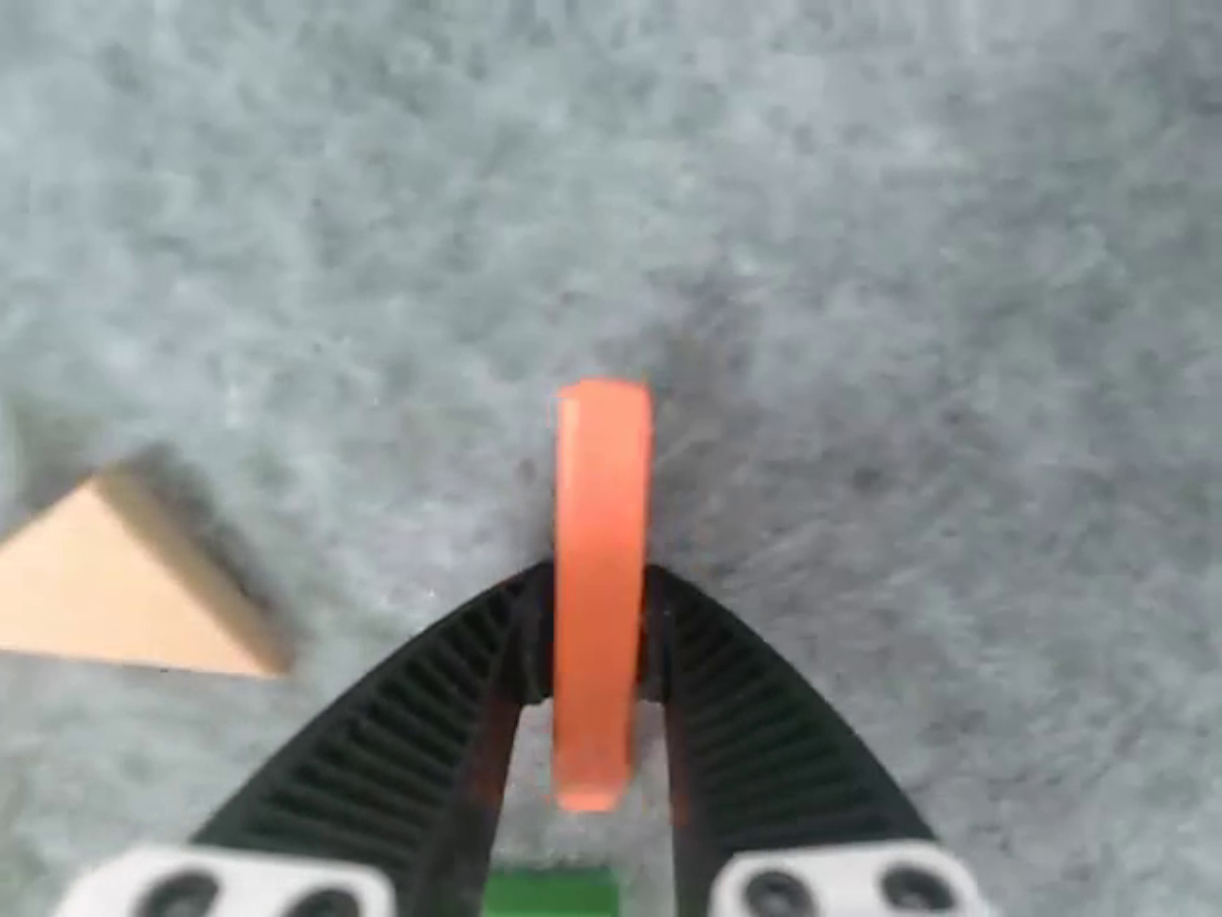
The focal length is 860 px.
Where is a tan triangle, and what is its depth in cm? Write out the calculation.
Location: (119, 583)
Endpoints: (138, 663), (154, 501)
Apparent size = √((154 − 138)² + (663 − 501)²) = 163 px
Physical size ≈ 2.1 cm
Distance = focal length × physical size / apparent size = 860 × 2.1 / 163 = 11.1 cm
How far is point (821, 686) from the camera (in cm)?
12.7
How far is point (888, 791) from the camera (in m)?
0.08
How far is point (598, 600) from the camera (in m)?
0.10
